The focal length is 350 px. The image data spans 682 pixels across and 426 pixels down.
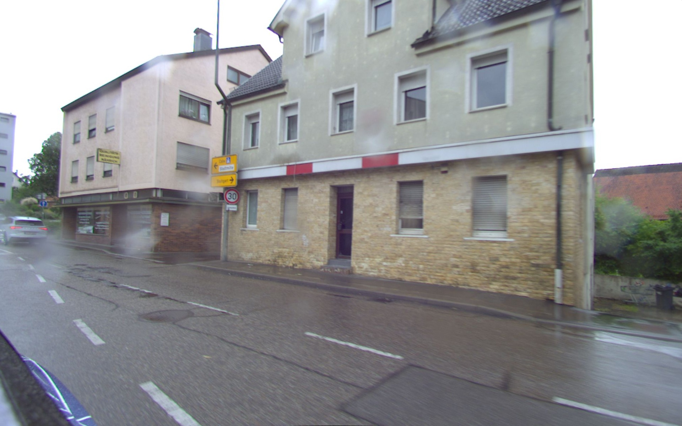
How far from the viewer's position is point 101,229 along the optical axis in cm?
2201

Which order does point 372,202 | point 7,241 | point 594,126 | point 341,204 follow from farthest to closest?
point 7,241
point 341,204
point 372,202
point 594,126

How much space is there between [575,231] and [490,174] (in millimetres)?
2138

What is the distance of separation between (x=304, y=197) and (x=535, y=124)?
23.0 ft

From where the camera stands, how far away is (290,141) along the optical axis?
12732 millimetres

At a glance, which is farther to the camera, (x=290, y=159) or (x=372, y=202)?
(x=290, y=159)

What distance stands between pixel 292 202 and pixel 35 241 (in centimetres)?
1660

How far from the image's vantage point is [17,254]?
604 inches

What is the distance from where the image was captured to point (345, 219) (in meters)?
11.1

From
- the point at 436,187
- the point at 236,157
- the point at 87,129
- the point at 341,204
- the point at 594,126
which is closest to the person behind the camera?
the point at 594,126

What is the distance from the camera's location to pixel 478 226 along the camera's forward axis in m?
8.82

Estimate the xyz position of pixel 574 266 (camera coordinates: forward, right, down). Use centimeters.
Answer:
(739, 499, 111)

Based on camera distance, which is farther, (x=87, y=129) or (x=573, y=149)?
(x=87, y=129)

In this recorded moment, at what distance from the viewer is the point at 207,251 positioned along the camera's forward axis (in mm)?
20145

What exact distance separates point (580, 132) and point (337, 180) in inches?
253

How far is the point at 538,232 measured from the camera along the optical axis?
25.7ft

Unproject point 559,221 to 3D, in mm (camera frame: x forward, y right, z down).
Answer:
(7594, 4804, 205)

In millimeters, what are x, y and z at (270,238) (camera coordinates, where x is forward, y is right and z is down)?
(12911, -2368, 936)

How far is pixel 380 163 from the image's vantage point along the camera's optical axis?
32.8ft

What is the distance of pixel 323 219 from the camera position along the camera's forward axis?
11471 mm

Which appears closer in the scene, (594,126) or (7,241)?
(594,126)

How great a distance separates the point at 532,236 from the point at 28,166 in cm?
5895

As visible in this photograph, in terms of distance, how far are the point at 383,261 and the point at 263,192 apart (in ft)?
18.2
